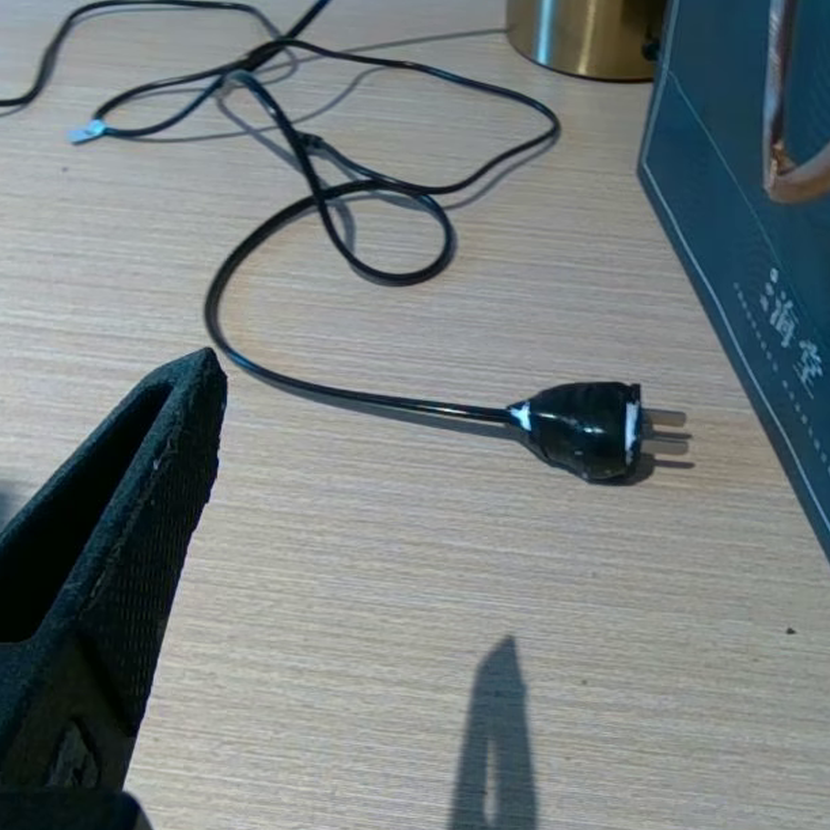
**Question:** Would you say the black two-pin plug seen at (580, 420) is wider than 2 centimeters?
**Answer:** Yes.

**Question:** What distance is the black two-pin plug seen at (580, 420) from the camera at?
**Answer:** 29.2 centimeters.

